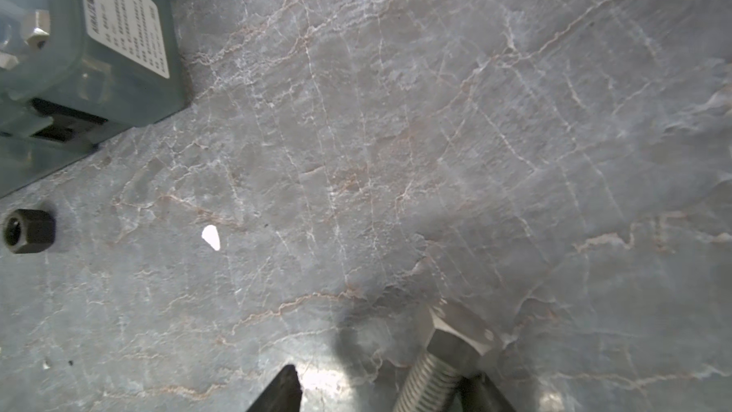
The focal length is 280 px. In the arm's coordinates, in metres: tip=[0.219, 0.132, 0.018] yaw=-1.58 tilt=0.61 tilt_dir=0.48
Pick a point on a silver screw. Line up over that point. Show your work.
Silver screw: at (426, 395)
Going straight down, the gripper lands at: (385, 366)
Error right in the picture ≈ 0.018 m
Error up in the picture ≈ -0.001 m
Picture right, in the arm's axes = (cos(yaw), sin(yaw)) = (cos(-1.58), sin(-1.58)) = (-0.009, -1.000)
Picture up, in the arm's axes = (-sin(yaw), cos(yaw)) = (1.000, -0.009)
Move = error right × picture right + error up × picture up = 0.018 × (-0.009, -1.000) + (-0.001) × (1.000, -0.009) = (-0.001, -0.018) m
New position = tip + move = (0.219, 0.132) + (-0.001, -0.018) = (0.218, 0.114) m
Length of the move = √((-0.001)² + (-0.018)²) = 0.018 m
Lined up before the move (within 0.02 m)? 0.018 < 0.02, so yes
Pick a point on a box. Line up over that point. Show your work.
Box: at (128, 78)
Going straight down, the gripper lands at: (385, 366)
Error right in the picture ≈ -0.092 m
Error up in the picture ≈ 0.103 m
Picture right, in the arm's axes = (cos(yaw), sin(yaw)) = (cos(-1.58), sin(-1.58)) = (-0.009, -1.000)
Picture up, in the arm's axes = (-sin(yaw), cos(yaw)) = (1.000, -0.009)
Move = error right × picture right + error up × picture up = -0.092 × (-0.009, -1.000) + 0.103 × (1.000, -0.009) = (0.104, 0.091) m
New position = tip + move = (0.219, 0.132) + (0.104, 0.091) = (0.323, 0.223) m
Length of the move = √(0.104² + 0.091²) = 0.138 m
Lined up before the move (within 0.02 m)? 0.138 ≥ 0.02, so no
